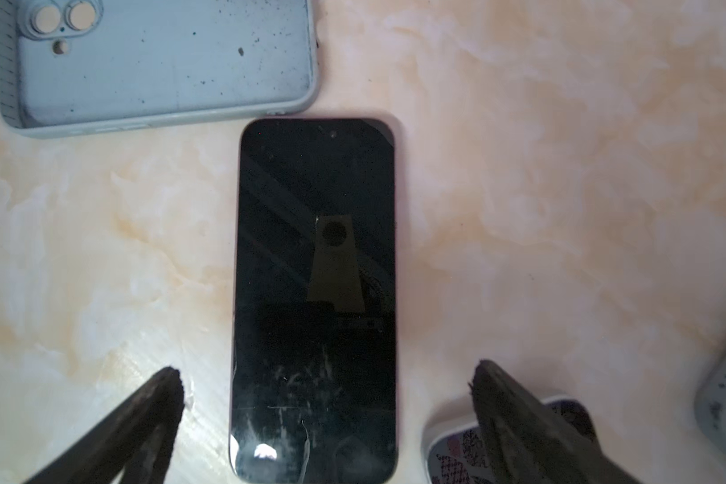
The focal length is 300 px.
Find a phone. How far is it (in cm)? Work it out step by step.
Pixel: (313, 375)
Edges: (234, 302), (395, 302)
Span in pixels = 395 − 234 = 161 px
Physical span ≈ 6.9 cm
Distance from the camera = focal length × physical span ÷ span in pixels = 300 × 6.9 ÷ 161 = 12.9 cm
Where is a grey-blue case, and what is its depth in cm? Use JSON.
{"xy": [197, 45], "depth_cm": 14.7}
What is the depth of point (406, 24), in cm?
15.0
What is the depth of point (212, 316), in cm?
13.8
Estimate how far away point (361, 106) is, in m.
0.146
